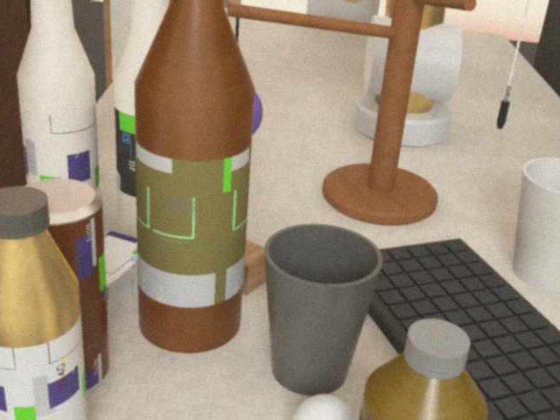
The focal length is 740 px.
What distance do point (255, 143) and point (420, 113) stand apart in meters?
0.208

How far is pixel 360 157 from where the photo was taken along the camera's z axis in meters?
0.855

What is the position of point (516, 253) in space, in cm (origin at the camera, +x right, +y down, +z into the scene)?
(20.9, 3.8, 64.2)

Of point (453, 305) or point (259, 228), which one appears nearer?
point (453, 305)

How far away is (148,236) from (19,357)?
141mm

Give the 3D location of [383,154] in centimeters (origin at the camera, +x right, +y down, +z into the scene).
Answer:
(10.3, -5.5, 72.5)

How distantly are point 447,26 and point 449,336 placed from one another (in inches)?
23.52

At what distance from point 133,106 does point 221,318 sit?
7.69 inches

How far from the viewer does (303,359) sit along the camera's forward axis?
0.477m

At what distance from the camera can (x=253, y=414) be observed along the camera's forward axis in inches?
18.76

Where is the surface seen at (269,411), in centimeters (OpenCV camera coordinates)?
(-0.7, 13.1, 48.0)

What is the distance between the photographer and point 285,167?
813mm

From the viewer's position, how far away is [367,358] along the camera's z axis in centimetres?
53.4

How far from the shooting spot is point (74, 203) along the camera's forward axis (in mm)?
430

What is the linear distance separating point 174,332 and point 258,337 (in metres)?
0.066

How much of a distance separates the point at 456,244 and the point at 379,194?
0.112m

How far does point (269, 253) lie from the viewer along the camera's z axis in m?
0.474

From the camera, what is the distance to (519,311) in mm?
571

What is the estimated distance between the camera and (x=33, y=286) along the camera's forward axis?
1.179 feet
